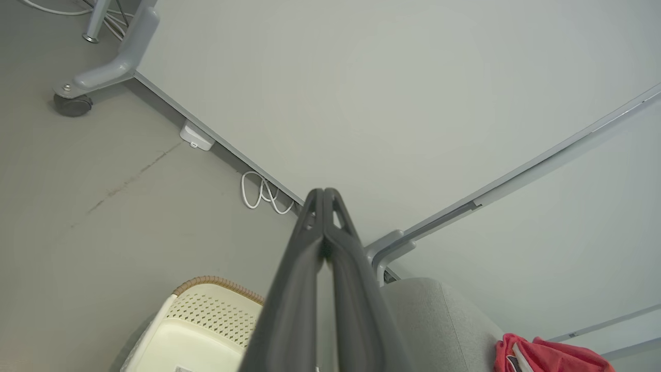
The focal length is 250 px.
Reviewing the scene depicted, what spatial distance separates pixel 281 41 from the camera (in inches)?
23.14

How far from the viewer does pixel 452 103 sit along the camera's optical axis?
0.64 m

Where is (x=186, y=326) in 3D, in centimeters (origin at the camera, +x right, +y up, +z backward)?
(-26.9, -27.6, -45.6)

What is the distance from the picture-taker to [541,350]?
1.563ft

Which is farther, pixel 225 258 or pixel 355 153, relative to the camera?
pixel 355 153

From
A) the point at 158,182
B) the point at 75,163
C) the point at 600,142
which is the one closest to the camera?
the point at 75,163

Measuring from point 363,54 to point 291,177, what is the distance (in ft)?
1.35

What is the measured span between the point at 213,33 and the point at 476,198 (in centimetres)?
88.5

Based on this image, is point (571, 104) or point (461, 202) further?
point (461, 202)

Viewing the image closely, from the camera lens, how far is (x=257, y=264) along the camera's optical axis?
26.59 inches

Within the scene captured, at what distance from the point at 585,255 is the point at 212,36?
4.677ft

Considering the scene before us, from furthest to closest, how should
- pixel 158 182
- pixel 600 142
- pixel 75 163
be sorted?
pixel 600 142, pixel 158 182, pixel 75 163

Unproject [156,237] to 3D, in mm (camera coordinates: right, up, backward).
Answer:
(-374, -128, -527)

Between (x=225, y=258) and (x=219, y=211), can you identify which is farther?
(x=219, y=211)

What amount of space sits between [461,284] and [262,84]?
1.09m

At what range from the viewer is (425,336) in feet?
1.75

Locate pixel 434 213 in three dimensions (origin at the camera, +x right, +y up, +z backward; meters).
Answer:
(0.350, -0.121, -0.854)

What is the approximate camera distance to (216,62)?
622 millimetres

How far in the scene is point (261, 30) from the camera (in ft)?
1.89

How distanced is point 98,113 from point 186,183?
259 millimetres

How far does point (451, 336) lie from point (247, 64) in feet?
2.55

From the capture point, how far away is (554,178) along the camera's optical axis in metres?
0.74

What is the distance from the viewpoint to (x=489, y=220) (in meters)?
0.85
